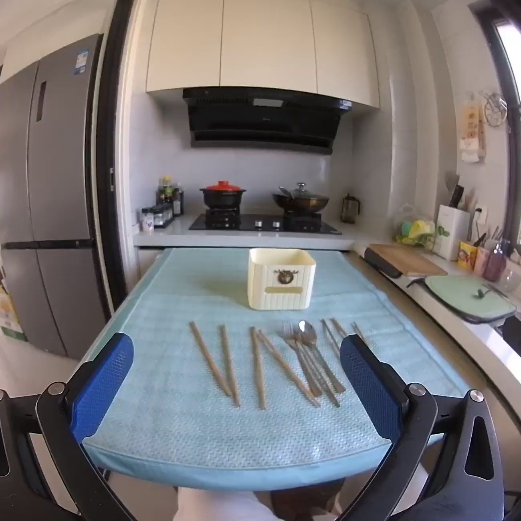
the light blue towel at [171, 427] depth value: 0.299 m
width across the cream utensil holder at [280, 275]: 0.162 m
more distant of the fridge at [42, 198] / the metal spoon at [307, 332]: The fridge
